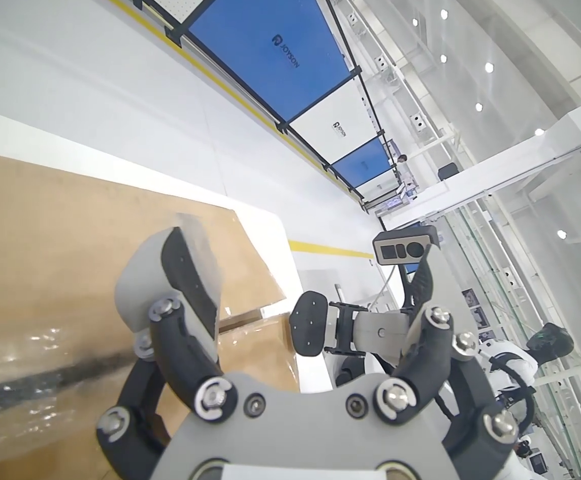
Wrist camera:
What's the camera's distance to the point at 294,135?
A. 10 feet
B. 16 feet
A
Along the viewing direction, how far away is the point at 83,108?
A. 3 feet
B. 6 feet
A
depth of the point at 402,22
A. 16 feet
B. 26 feet
A
Work out how far the point at 342,212 is from the camera's viewpoint.
A. 13 feet
B. 9 feet
A
Hey, which is nearer the camera, the point at 376,350 or the point at 406,375?
A. the point at 376,350
B. the point at 406,375
B
